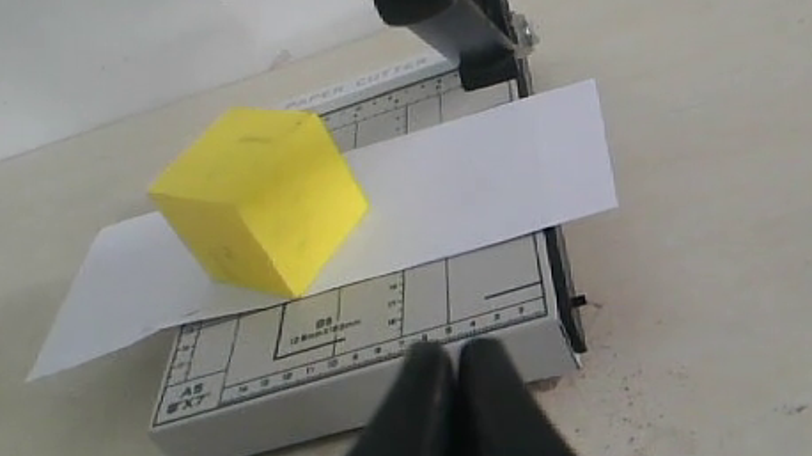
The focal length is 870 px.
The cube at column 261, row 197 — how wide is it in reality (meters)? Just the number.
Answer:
0.086
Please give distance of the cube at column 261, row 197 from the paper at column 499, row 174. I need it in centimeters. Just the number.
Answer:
10.9
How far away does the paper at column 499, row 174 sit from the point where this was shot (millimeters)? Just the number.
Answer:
403
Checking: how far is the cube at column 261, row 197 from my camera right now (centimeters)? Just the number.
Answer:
36.1
